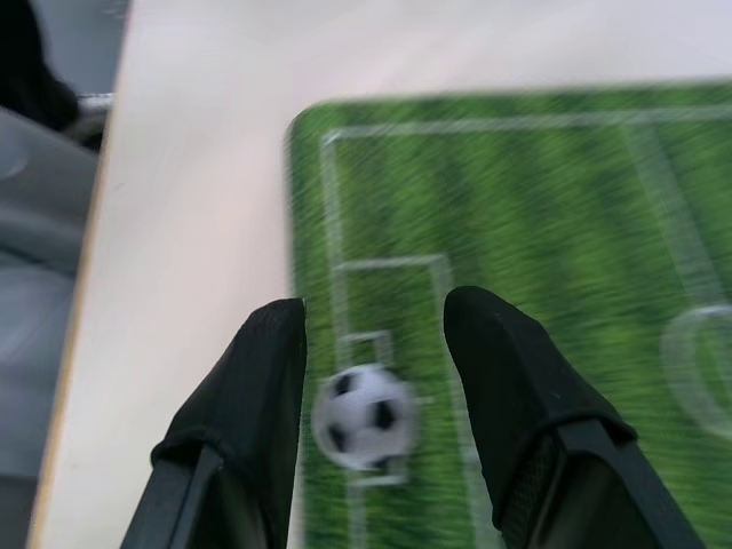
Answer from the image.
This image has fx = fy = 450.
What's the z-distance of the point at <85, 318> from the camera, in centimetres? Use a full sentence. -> The camera is separated from the point at <85, 318> by 12.8 cm.
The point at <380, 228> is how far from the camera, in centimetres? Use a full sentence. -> The z-distance from the camera to the point at <380, 228> is 14.0 cm.
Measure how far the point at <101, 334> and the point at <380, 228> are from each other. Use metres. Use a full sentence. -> The point at <380, 228> lies at a distance from the point at <101, 334> of about 0.086 m.
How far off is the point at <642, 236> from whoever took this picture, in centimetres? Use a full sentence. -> Looking through the camera, the point at <642, 236> is about 13.8 cm away.
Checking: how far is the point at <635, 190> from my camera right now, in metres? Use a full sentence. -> Looking through the camera, the point at <635, 190> is about 0.144 m away.
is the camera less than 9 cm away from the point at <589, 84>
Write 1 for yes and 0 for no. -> 0
